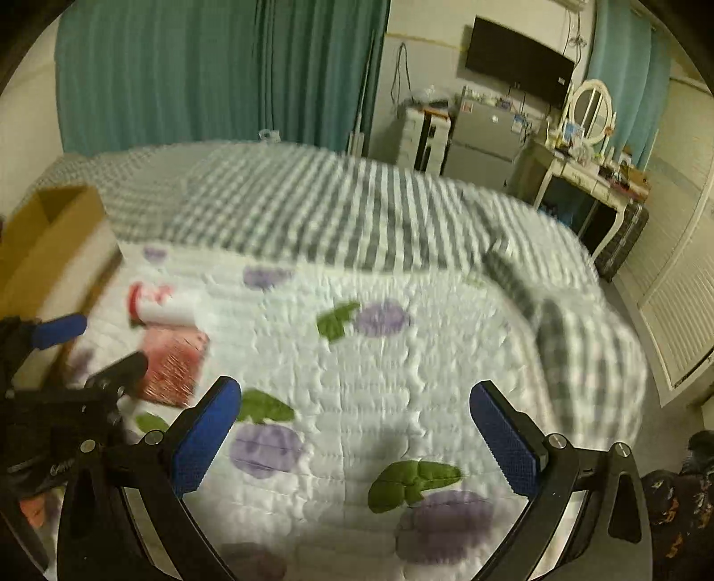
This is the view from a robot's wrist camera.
Prompt: Locate any box with one point.
Response: [176, 364]

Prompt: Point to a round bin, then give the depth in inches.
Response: I can't answer that: there isn't a round bin in the photo.

Prompt: Next, the distance between the spot at [290, 366] and the spot at [413, 258].
Response: About 6.1 inches.

Prompt: Give the pixel coordinates of a bottle.
Response: [163, 306]

